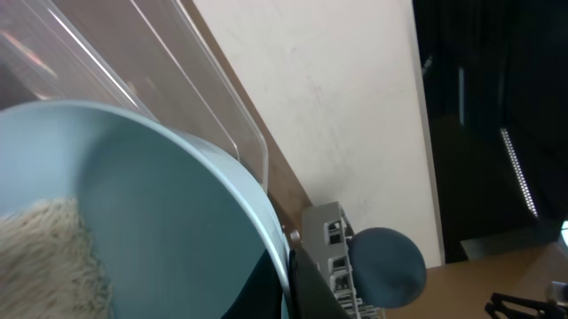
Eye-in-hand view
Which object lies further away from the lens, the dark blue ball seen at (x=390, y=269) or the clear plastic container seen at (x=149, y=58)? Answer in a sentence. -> The dark blue ball is deeper.
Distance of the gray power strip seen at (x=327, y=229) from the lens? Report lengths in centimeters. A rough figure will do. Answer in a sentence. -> That's 69cm.
